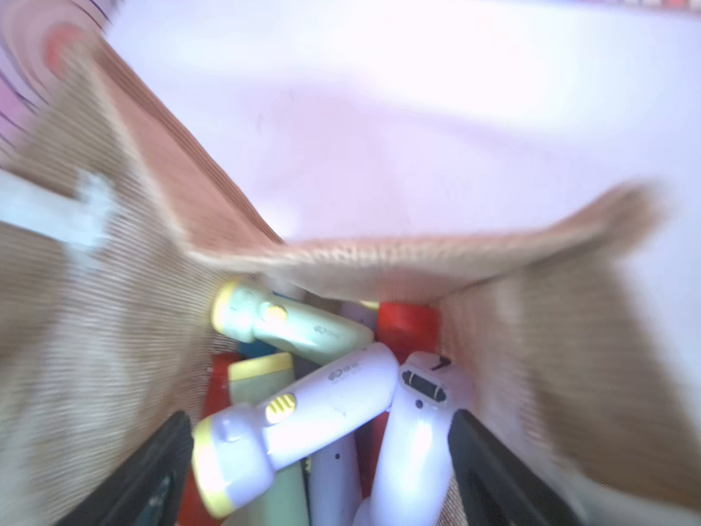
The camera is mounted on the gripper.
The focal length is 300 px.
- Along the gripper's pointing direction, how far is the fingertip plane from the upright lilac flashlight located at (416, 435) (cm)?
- Roughly 3.5 cm.
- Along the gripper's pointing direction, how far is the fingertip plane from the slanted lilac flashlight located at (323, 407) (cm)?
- Roughly 5.7 cm.
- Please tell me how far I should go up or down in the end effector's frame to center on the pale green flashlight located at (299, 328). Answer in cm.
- For the arm to point straight at the pale green flashlight located at (299, 328), its up/down shift in the gripper's own frame is 5.3 cm down.
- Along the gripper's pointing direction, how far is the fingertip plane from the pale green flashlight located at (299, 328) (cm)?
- Roughly 11.1 cm.
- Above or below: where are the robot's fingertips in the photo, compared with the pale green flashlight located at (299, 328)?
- In the photo, the robot's fingertips are below the pale green flashlight located at (299, 328).
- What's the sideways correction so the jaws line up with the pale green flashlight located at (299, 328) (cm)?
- Around 1.8 cm left.
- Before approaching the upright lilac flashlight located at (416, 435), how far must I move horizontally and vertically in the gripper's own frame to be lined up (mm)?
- Move the gripper 46 mm right and 54 mm down.
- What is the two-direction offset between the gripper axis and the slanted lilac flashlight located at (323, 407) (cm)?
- The alignment correction needed for the slanted lilac flashlight located at (323, 407) in the gripper frame is 0.1 cm left and 6.2 cm down.
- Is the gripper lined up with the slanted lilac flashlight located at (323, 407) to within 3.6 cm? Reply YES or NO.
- NO.
